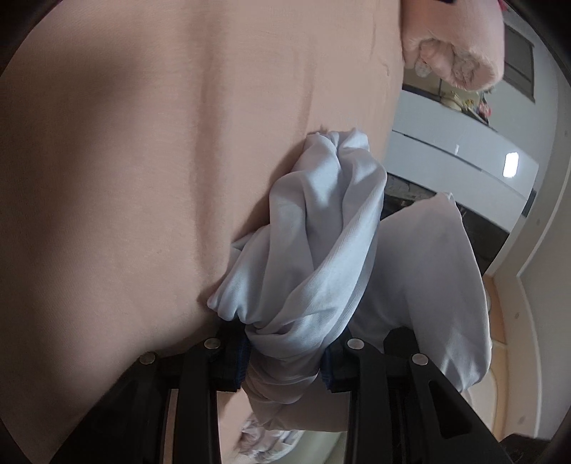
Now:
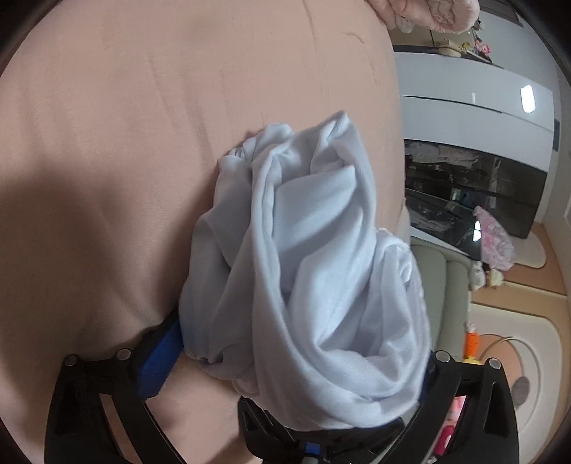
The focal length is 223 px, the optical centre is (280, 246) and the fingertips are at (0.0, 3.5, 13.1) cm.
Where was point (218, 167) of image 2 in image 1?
[306, 141]
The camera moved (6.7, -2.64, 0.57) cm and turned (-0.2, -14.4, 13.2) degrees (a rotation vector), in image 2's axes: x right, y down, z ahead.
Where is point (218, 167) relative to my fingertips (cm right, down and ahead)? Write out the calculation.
Same point in image 1: (306, 141)
Lens distortion: small
Corrected for the turn = (306, 141) rotated by (0.2, 14.4, -13.2) degrees = (338, 125)
Disparity in x = 338 - 218 = 120 px
Pixels from centre = 338 - 280 = 58 px
Depth = (focal length * move right - pixels from centre * move ahead) / disparity = (223 * 6.7 - 58 * 0.57) / 120 = (1494.1 - 33.06) / 120 = 1461.04 / 120 = 12.2 cm
Right of the camera ~ -3.7 cm
Down from the camera ~ -4.6 cm
From the fingertips = (right, down, depth) - fingertips = (-3.7, -4.6, 12.2) - (0.0, 3.5, 13.1) = (-3.7, -8.1, -0.9) cm
Between the fingers? no
